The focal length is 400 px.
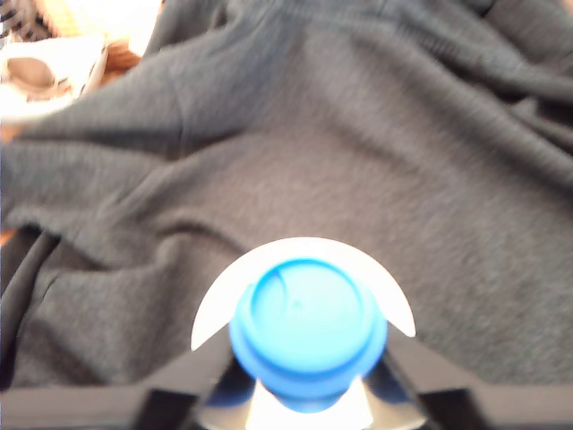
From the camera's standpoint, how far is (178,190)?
0.313 meters

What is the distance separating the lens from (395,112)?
0.345m

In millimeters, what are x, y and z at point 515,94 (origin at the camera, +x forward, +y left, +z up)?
(337, -186, 99)

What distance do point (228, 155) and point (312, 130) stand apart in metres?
0.076

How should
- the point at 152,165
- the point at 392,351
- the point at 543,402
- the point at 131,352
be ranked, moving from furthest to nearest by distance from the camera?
the point at 152,165 > the point at 131,352 > the point at 392,351 > the point at 543,402

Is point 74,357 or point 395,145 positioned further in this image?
point 395,145

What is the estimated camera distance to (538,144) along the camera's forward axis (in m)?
0.297

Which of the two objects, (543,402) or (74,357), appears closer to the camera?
(543,402)

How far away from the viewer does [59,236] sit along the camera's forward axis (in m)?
0.277

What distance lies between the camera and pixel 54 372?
0.733 ft

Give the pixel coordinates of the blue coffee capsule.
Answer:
(307,333)

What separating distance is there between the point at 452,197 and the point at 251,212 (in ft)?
0.488

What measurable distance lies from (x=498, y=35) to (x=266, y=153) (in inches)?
9.14

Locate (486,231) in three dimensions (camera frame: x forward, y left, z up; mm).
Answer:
(279, -135, -12)

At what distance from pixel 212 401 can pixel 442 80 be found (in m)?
0.327

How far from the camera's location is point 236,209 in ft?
0.992

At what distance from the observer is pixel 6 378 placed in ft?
0.741

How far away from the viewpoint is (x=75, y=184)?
0.301 metres
